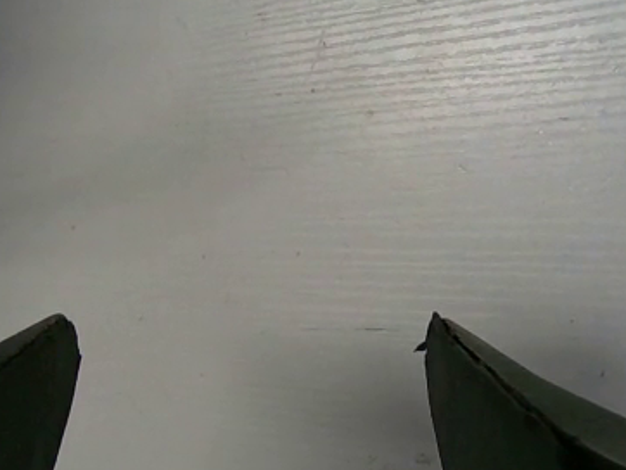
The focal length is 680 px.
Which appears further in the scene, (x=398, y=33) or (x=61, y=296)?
(x=61, y=296)

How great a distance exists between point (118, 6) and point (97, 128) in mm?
51

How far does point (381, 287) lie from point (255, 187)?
63mm

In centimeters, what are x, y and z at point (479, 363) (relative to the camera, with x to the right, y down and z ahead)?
(2.8, 2.2, 11.4)

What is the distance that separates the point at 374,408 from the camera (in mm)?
260

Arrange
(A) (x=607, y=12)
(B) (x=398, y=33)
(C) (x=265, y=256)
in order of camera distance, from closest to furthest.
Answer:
(A) (x=607, y=12) < (B) (x=398, y=33) < (C) (x=265, y=256)

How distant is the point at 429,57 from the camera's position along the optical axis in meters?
0.243

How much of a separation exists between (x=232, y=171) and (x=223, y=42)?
1.99 inches

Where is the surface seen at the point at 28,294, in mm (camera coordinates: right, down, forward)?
(-131, 28, 305)

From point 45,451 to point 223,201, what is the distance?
0.157m

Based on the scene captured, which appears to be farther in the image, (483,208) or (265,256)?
(265,256)

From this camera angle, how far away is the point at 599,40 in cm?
22.7

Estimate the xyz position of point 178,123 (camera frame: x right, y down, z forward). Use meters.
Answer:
(-0.055, -0.045, 0.275)

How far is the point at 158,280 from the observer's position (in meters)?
0.284

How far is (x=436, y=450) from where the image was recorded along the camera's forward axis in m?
0.254

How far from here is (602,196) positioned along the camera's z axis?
23.0 cm

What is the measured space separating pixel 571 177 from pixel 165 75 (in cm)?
16.0

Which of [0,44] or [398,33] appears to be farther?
[0,44]

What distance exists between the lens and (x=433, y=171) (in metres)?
0.246

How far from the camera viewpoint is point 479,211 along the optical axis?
0.794 feet

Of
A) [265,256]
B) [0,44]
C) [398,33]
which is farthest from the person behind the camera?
[0,44]

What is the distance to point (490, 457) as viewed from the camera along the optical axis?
104 mm

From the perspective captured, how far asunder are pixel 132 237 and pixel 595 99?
0.185 metres
